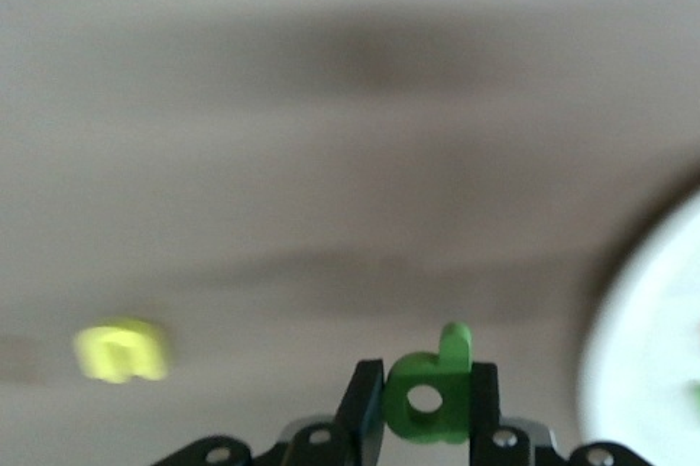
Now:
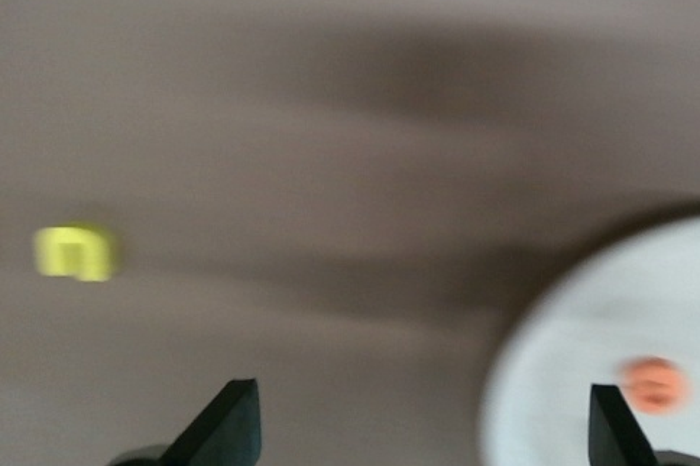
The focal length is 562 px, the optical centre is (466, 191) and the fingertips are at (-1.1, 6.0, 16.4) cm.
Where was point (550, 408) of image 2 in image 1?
[644, 384]
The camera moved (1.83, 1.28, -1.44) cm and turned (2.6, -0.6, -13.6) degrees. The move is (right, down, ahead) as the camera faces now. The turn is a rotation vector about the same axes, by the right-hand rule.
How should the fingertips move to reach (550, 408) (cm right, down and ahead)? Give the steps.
In image 1: (644, 384)
Lens distortion: small
Corrected for the turn = (644, 384) rotated by (-2.6, 0.6, 13.6) degrees = (599, 452)
Shift in x = 599 - 550 = 49 px
Pixels from centre = 599 - 466 = 133 px
Depth = (focal length × move right - pixels from centre × move ahead) / shift = (562 × 1.83 - 133 × (-1.44)) / 49 = (1028.46 - (-191.52)) / 49 = 1219.98 / 49 = 24.9 cm
Right of the camera = (x - centre x) × depth / focal length = (550 - 466) × 24.9 / 562 = 3.7 cm
Down from the camera = (y - centre y) × depth / focal length = (408 - 191) × 24.9 / 562 = 9.6 cm
Offset = (right, down, depth) - fingertips = (3.7, 9.6, 24.9) - (-1.1, 6.0, 16.4) = (4.8, 3.6, 8.5) cm
Is that point where the fingertips would close? no
